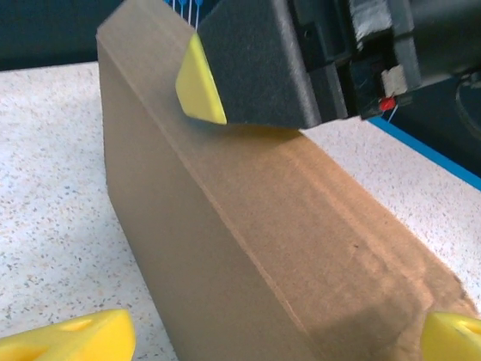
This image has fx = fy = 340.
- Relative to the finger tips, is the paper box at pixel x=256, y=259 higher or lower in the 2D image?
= higher
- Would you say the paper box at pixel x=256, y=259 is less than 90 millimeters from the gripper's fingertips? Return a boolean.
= true
